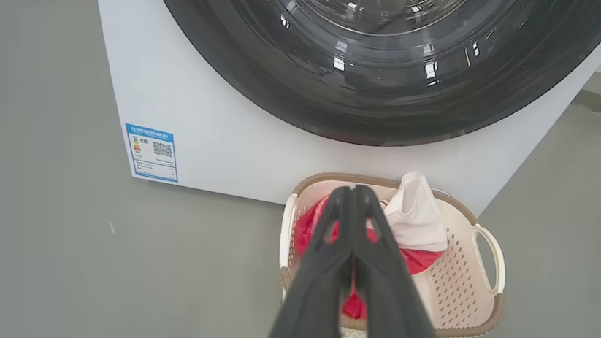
camera proximity the surface at <11, 36> vs the surface at <247, 204>	The surface at <247, 204>.
viewer distance to the surface at <501, 110>	16.1 in.
sensor-to-surface at <468, 1> distance	15.2 in.
depth of the surface at <174, 260>	23.2 in.
less depth (the surface at <245, 209> vs the surface at <51, 0>)	The surface at <245, 209>.
true distance the surface at <245, 209> to the surface at <501, 110>	18.3 in.
